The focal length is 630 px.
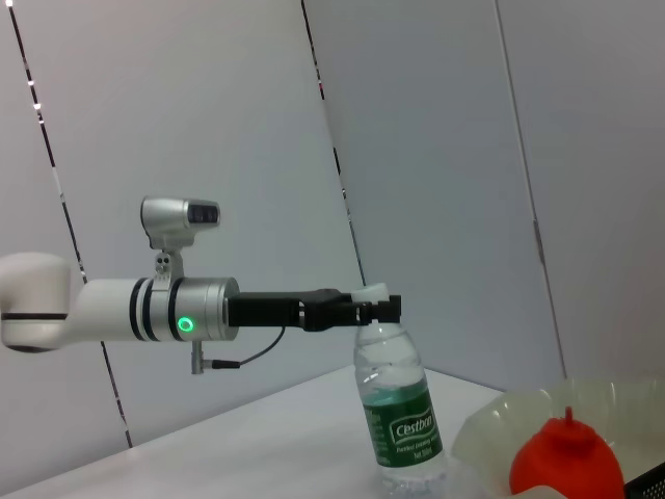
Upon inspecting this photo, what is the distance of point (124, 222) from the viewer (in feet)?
2.879

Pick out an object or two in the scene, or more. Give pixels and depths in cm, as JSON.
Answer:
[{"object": "fruit plate", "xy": [488, 438], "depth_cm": 57.0}, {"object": "bottle", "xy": [402, 411], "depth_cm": 52.6}]

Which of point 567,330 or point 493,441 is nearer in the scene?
point 493,441

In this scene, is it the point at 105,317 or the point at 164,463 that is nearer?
the point at 105,317

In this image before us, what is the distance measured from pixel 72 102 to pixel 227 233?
27.0 cm

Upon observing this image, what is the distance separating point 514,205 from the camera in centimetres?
67.8

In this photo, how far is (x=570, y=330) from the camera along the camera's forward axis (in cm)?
65.4

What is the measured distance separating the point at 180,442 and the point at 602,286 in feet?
1.865

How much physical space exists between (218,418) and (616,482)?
1.910ft

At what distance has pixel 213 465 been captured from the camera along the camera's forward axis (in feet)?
2.457

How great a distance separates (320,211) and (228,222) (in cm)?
15.0

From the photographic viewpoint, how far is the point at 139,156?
0.883m

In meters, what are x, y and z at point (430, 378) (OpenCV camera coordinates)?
(0.127, 0.178, 0.877)

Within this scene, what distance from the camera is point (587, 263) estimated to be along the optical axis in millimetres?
613

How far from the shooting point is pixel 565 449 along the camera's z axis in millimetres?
488

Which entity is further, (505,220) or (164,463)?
(164,463)

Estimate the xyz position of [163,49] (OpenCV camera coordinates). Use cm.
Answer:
(-24.7, -28.3, 89.1)

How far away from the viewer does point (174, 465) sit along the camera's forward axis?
2.541ft
